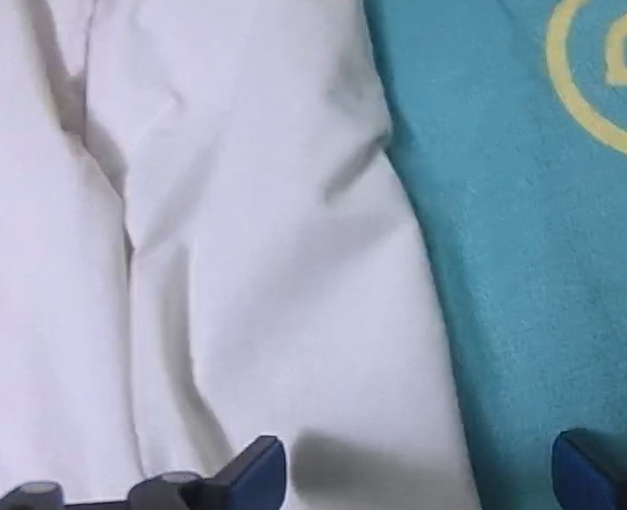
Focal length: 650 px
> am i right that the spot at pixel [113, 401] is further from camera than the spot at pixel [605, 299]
yep
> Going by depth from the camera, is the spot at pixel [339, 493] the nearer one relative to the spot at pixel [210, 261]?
yep
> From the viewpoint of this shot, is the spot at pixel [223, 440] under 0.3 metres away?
yep
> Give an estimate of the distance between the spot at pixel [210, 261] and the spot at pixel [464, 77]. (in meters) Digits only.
0.098
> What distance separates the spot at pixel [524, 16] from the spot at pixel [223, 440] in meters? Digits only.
0.163
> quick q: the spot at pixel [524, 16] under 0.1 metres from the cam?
nope
